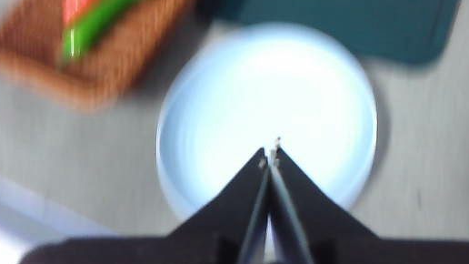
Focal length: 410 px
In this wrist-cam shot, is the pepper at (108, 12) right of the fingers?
No.
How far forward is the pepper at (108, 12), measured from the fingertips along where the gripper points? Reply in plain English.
Approx. 34.1 centimeters.
